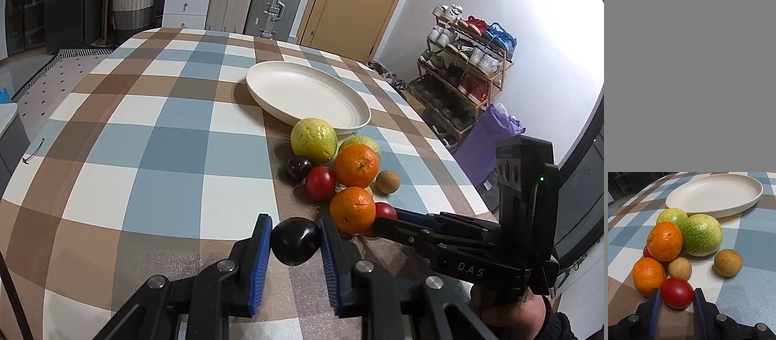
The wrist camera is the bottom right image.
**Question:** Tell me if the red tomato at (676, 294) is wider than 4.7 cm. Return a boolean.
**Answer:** False

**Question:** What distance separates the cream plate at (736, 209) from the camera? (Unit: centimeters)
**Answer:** 17.1 cm.

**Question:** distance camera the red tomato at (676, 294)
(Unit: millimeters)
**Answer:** 114 mm.

